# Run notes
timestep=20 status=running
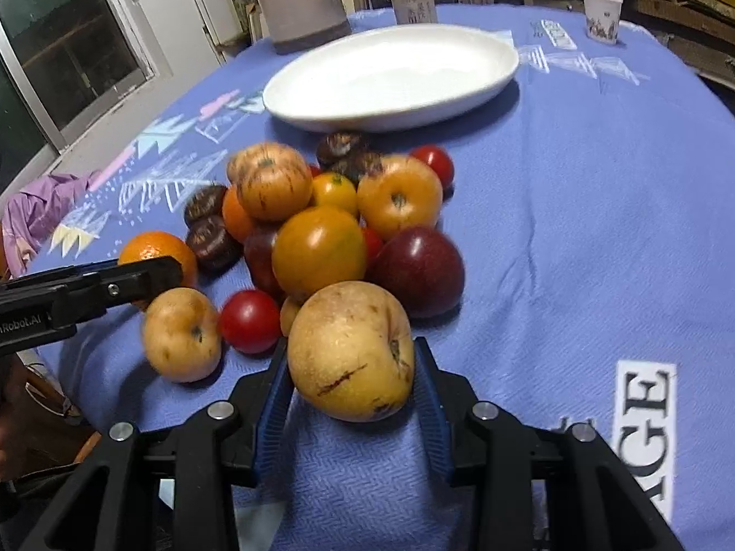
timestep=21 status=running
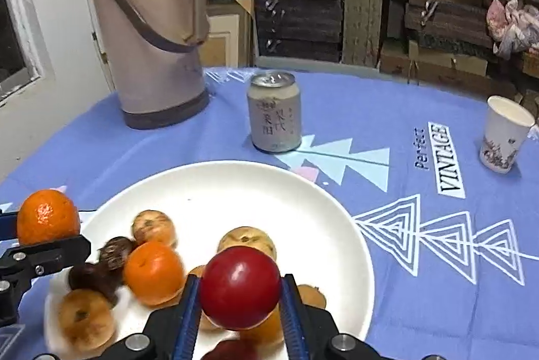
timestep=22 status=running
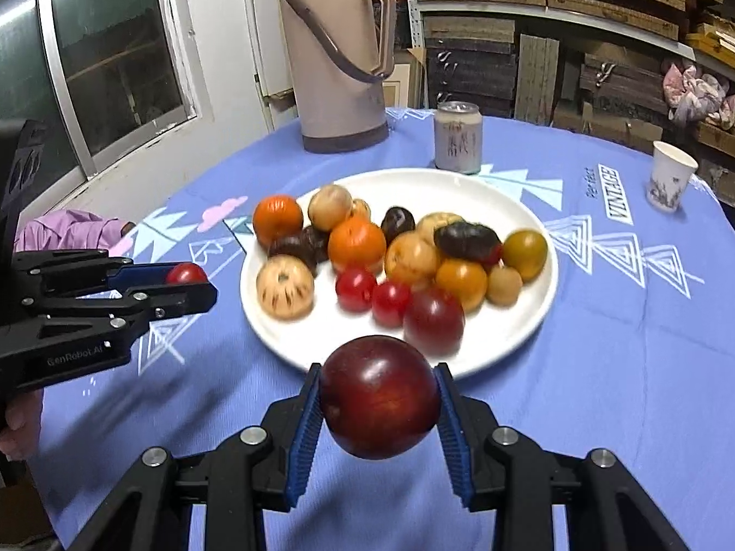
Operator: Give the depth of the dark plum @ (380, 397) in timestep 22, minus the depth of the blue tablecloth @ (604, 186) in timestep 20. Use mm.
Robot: -77 mm
